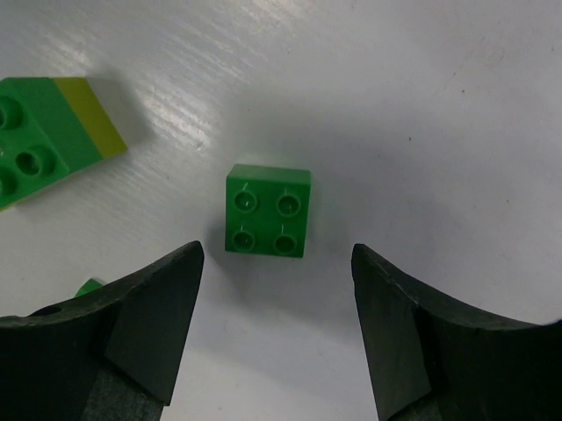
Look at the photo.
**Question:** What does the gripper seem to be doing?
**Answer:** It seems to be lining up with a toy brick, perhaps to pick it up or just after setting it down.

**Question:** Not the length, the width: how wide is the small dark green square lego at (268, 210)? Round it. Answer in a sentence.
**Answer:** The true width of the small dark green square lego at (268, 210) is 3 centimetres.

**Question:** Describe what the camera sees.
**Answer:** Two dark gripper fingers reach in from the bottom of the view over a pale, plain surface. A small green toy brick sits near the middle, and a stack of green and yellow-green bricks is partly in view at the left edge. A bit of another green object shows by the left finger.

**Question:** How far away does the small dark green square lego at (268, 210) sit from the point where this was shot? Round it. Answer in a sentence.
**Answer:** The small dark green square lego at (268, 210) has a depth from the camera of 13 centimetres.

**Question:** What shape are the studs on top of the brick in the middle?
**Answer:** The studs are round.

